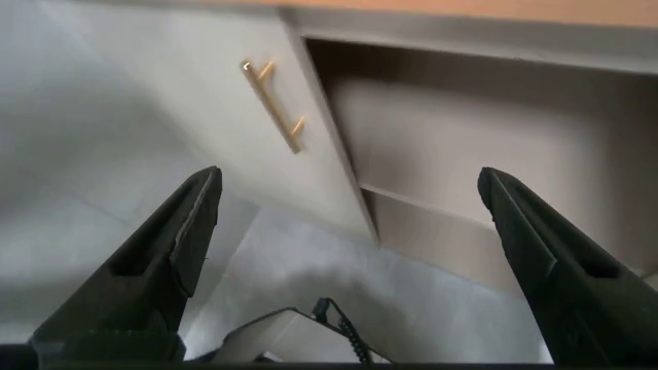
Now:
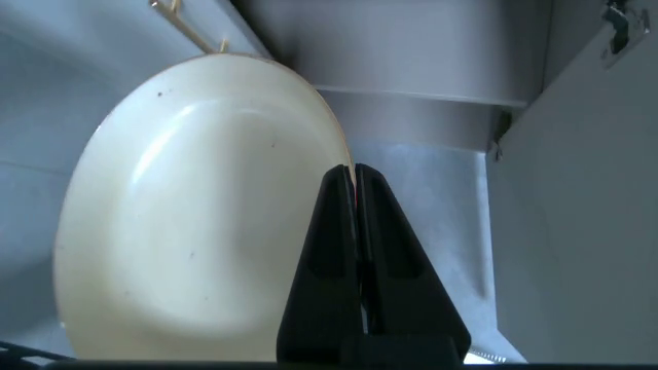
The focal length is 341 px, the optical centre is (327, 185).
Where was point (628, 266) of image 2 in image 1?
out of view
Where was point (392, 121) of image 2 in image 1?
[452, 248]
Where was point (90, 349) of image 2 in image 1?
out of view
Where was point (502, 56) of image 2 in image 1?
[605, 209]
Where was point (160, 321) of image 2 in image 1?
out of view
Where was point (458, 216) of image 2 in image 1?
out of view
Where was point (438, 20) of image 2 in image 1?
[531, 156]
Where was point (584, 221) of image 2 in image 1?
out of view
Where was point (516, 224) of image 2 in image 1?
out of view
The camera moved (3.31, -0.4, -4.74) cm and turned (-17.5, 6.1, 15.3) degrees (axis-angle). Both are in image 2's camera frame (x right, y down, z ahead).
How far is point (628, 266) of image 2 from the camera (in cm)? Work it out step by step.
In image 1: out of view, so can't triangulate
Estimated depth ≈ 26.3 cm
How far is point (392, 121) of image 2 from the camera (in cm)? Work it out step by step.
In image 1: (452, 248)
Lens distortion: small
With the camera's turn undone = (452, 248) rotated by (17.5, -6.1, -15.3) degrees = (411, 114)
Shift in x = 411 - 392 = 19 px
Pixels from centre = 411 - 327 = 84 px
Depth = (focal length * move right - pixels from centre * move ahead) / shift = (341 * 3.31 - 84 * (-4.74)) / 19 = (1128.71 - (-398.16)) / 19 = 1526.87 / 19 = 80.4 cm
